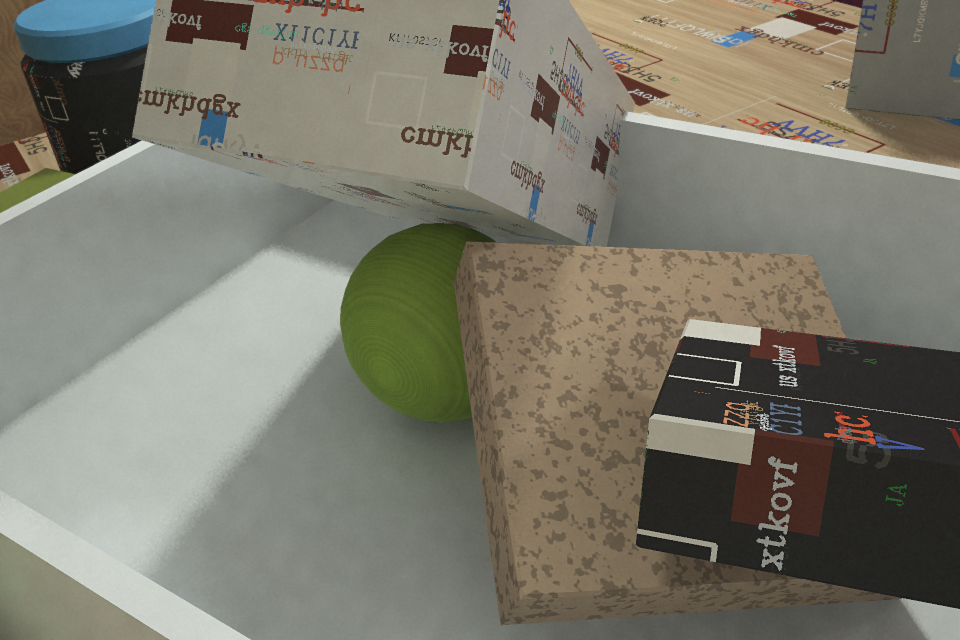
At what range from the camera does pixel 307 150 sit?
9.04 inches

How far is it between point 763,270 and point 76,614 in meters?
0.214

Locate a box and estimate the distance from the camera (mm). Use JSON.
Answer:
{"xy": [398, 107], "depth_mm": 222}

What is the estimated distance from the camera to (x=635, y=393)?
252 millimetres

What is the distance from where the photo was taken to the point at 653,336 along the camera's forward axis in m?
0.265

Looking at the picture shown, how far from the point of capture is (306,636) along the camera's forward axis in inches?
10.33

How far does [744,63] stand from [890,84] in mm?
107

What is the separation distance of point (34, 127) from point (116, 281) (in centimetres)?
44.5

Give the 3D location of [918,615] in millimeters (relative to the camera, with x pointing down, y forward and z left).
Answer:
(81, 253, -120)

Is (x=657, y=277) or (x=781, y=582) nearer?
(x=781, y=582)

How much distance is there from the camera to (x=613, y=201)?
1.226 feet

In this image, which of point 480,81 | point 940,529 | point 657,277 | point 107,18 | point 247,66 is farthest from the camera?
point 107,18

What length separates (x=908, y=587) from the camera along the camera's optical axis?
16.4 centimetres

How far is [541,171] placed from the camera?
270 millimetres

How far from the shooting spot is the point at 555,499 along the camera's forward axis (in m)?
0.229

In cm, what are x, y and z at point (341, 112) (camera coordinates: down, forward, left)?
(-5.1, 22.7, 3.4)

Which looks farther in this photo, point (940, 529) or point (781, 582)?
point (781, 582)

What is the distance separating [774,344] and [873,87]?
0.349 metres
